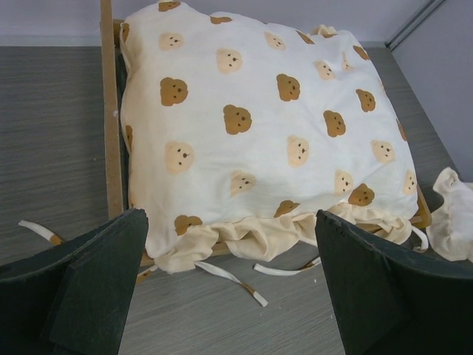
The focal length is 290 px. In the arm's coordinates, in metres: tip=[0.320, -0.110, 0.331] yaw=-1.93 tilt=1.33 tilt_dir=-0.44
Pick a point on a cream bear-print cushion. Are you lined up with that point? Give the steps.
Cream bear-print cushion: pixel (259, 125)
Going straight down, the gripper lands at: (178, 268)
Gap right in the image ~ 0.073 m
Gap up in the image ~ 0.158 m
Image right, in the arm's axes = (cos(yaw), sin(yaw)) = (cos(-1.93), sin(-1.93)) = (-0.352, -0.936)
Image up, in the arm's axes = (-sin(yaw), cos(yaw)) = (0.936, -0.352)
Move = gap right * image right + gap up * image up = 0.073 * (-0.352, -0.936) + 0.158 * (0.936, -0.352) = (0.122, -0.124) m
New position = tip + move = (0.320, -0.110) + (0.122, -0.124) = (0.442, -0.234) m
Distance to move = sqrt(0.122**2 + (-0.124)**2) = 0.174 m
Lined up (within 0.02 m)? 0.174 >= 0.02, so no
